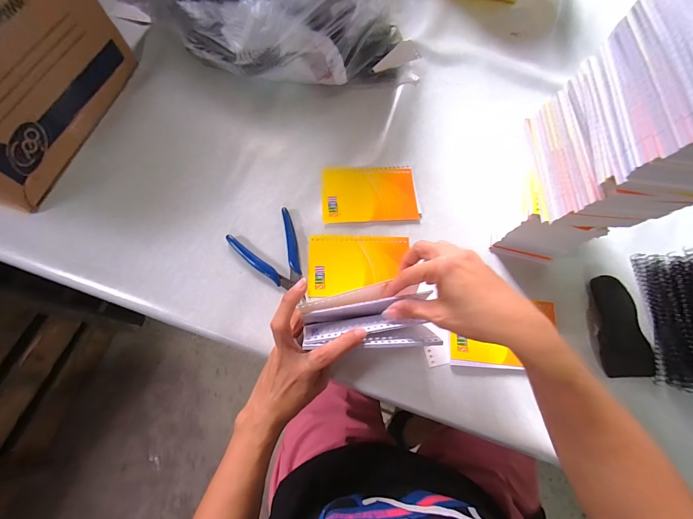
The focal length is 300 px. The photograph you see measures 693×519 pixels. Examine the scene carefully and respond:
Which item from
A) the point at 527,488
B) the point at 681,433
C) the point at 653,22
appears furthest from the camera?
the point at 527,488

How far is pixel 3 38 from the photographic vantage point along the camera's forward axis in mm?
307

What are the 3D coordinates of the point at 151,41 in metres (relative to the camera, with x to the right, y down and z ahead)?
(-0.306, -0.343, 0.469)

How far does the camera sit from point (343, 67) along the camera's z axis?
0.445m

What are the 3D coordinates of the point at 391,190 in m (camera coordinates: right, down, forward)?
(0.061, -0.095, 0.406)

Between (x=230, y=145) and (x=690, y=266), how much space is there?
607 mm

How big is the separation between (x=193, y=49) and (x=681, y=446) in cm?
76.9

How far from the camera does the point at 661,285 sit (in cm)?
37.0

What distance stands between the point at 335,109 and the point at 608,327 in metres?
0.476

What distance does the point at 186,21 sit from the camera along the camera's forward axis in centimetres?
40.6

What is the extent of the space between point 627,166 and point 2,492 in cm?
144.4

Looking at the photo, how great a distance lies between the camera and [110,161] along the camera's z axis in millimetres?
411

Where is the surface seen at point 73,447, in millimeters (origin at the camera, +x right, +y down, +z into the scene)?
(-833, 573, 910)

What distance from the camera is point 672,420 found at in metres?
0.332

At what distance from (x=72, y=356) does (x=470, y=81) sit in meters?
1.288

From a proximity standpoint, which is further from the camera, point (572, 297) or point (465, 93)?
point (465, 93)

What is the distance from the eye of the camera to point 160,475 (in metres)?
0.915

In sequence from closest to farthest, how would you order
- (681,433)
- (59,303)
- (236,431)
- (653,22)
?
(653,22) → (236,431) → (681,433) → (59,303)

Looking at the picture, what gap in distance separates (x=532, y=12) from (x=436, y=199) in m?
0.461

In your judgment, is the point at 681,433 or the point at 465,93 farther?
the point at 465,93

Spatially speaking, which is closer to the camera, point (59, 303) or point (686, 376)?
point (686, 376)

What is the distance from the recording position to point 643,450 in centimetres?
20.3

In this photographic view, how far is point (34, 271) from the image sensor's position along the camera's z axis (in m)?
0.361
